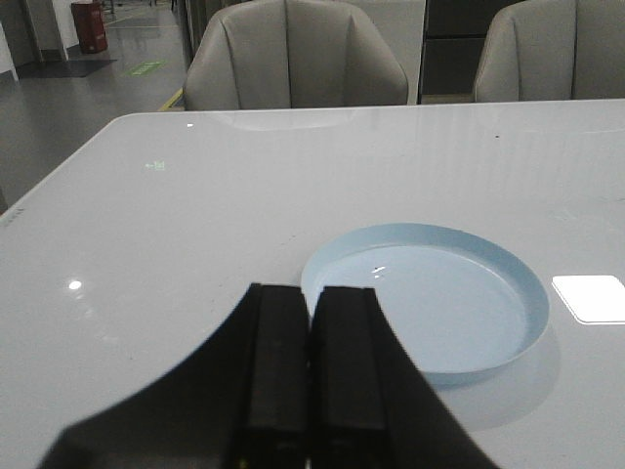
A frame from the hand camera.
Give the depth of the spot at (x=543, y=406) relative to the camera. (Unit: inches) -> 11.5 inches.
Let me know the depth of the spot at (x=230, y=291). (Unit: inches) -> 15.8 inches.
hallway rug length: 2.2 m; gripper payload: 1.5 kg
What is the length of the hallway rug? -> The hallway rug is 2.2 m long.
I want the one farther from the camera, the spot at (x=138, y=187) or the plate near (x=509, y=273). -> The spot at (x=138, y=187).
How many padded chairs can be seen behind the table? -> Two.
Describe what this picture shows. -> A black gripper reaches over a shiny white table with a round, pale blue dish on it, and there are grey padded chairs on the far side.
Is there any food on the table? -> No, there isn't.
